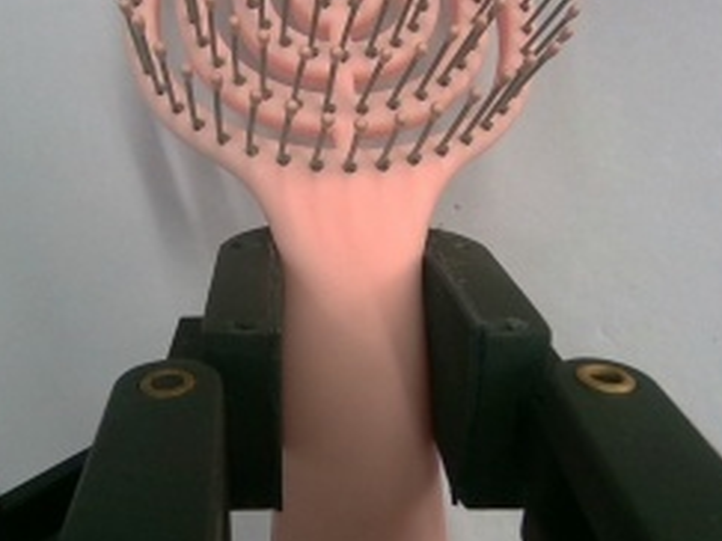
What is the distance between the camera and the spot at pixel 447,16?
It's about 3.7 inches away.
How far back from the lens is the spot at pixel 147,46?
Close to 3.4 inches.
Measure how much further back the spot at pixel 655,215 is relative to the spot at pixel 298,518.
2.1 inches more distance.
